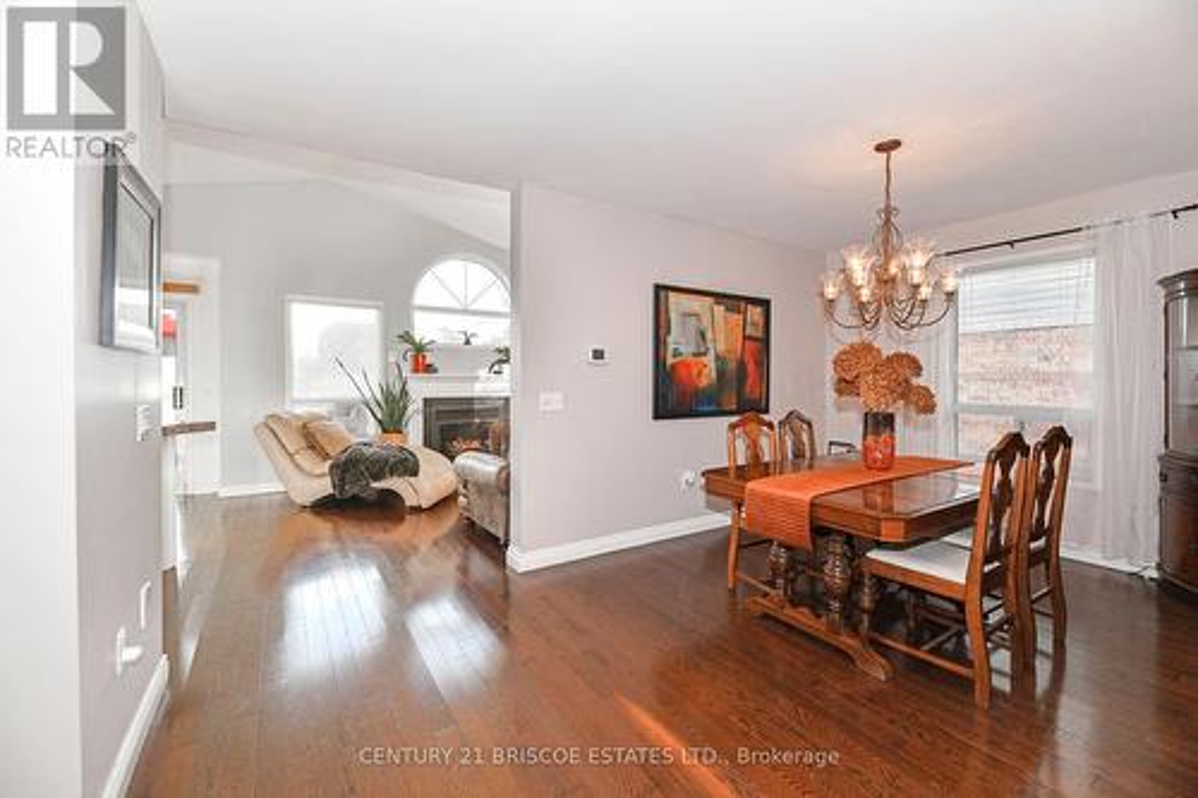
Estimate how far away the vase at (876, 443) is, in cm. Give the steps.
Edges: (878, 411), (878, 469)
Real span ≈ 31.9 cm
Span in pixels = 469 - 411 = 58 px
Focal length ≈ 530 px
Distance = focal length · real span / span in pixels = 530 · 31.9 / 58 = 291.5 cm
